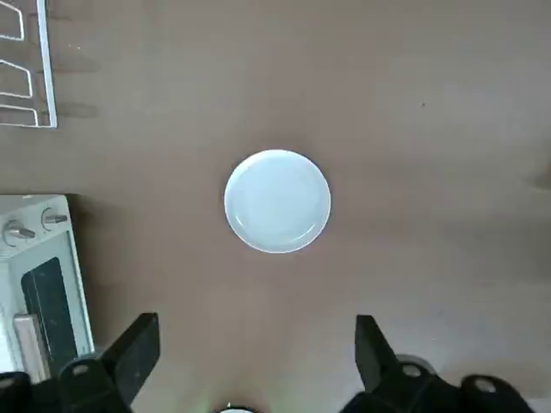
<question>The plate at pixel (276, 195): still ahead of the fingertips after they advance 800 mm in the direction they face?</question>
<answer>No.</answer>
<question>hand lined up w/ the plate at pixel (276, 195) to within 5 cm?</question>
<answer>Yes.</answer>
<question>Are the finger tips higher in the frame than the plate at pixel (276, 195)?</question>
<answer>No.</answer>
